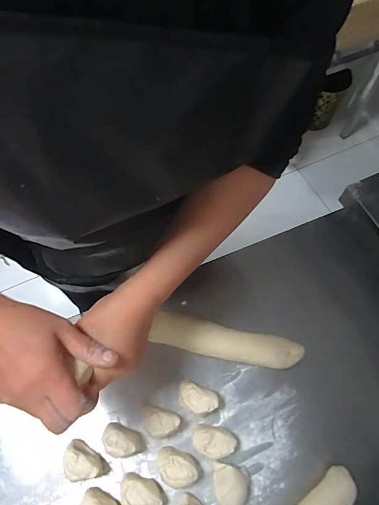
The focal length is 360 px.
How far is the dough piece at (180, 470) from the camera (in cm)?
46.3
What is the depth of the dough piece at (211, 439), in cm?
47.9
